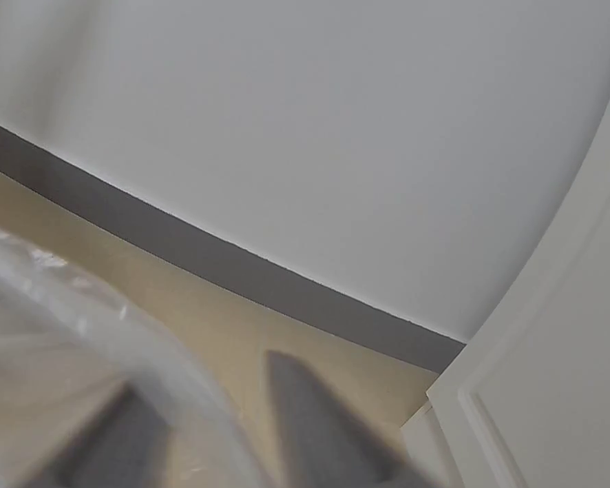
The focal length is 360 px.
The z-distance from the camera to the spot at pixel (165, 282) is 603 mm.
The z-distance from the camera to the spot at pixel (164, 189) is 605 mm.
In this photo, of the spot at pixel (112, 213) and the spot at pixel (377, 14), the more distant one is the spot at pixel (112, 213).
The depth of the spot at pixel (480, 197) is 667 mm.
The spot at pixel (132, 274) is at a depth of 566 mm.
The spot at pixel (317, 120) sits 581 mm from the camera.
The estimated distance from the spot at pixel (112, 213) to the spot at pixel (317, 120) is 415 mm.
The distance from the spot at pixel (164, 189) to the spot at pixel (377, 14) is 481 mm.
